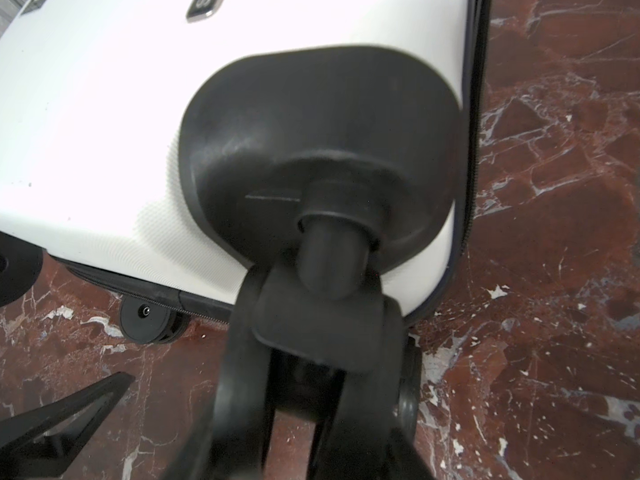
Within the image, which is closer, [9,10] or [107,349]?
[107,349]

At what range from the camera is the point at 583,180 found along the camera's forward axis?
0.272m

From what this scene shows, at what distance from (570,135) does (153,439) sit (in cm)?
46.4

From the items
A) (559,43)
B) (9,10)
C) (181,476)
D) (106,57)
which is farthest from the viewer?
(9,10)

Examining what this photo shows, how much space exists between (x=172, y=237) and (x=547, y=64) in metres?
0.381

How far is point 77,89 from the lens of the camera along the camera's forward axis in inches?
5.10

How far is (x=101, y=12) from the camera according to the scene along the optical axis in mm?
150

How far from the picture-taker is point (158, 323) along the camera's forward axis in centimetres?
28.1

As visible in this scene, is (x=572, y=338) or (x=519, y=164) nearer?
(x=572, y=338)

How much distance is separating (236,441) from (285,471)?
22.8 centimetres

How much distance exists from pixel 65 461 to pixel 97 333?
193 mm

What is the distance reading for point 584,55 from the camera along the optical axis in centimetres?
30.9

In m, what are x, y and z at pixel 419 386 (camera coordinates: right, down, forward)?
(0.070, 0.098, 0.227)

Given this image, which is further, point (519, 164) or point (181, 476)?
point (519, 164)

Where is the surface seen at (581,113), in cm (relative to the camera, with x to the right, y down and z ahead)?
(23.1, -10.6, 29.1)

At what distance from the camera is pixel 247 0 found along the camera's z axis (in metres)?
0.106

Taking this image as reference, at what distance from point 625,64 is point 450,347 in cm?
28.8

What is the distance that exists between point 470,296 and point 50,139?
291 millimetres

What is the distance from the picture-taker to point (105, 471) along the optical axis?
0.926ft

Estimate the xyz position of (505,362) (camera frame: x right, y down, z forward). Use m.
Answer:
(0.136, 0.084, 0.241)

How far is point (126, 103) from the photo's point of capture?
0.358ft

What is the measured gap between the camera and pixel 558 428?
0.730 feet

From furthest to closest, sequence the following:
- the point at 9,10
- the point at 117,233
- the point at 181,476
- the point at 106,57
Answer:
the point at 9,10 > the point at 106,57 > the point at 117,233 > the point at 181,476
